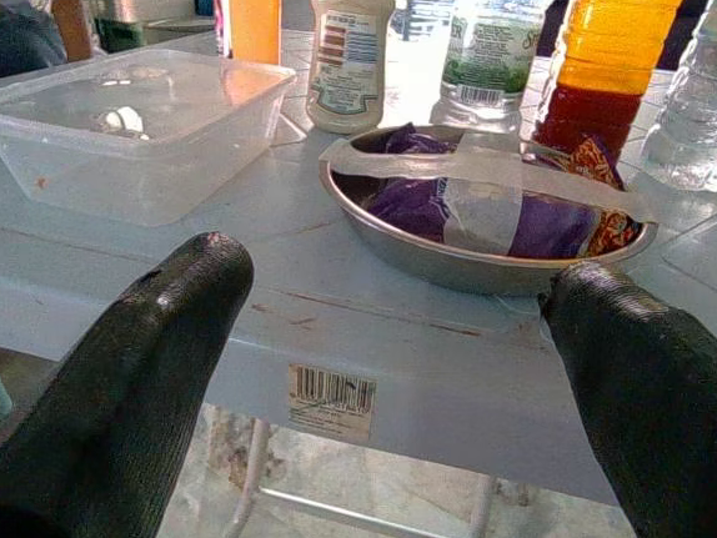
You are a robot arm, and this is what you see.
1. Which one is closer to the lens, the surface at column 642, row 184 or the surface at column 446, row 242, in this image? Reply in plain English.
I'd say the surface at column 446, row 242.
2. Between the surface at column 547, row 246 and the surface at column 670, row 355, which is at greater depth? Reply in plain English.
That would be the surface at column 547, row 246.
3. Distance, the surface at column 361, row 298 to the surface at column 670, row 355? Reply in plain English.
approx 0.14 metres
4. Estimate the camera's range to the surface at column 361, row 215. Reply in plain English.
Estimated at 0.21 metres.
5. Which has the larger depth value, the surface at column 361, row 298 or the surface at column 505, row 100? Reply in plain English.
The surface at column 505, row 100 is the farther one.
6. Give the 3D distance separating the surface at column 547, row 246 and the surface at column 361, row 215. Reply in plain English.
Roughly 0.08 metres.
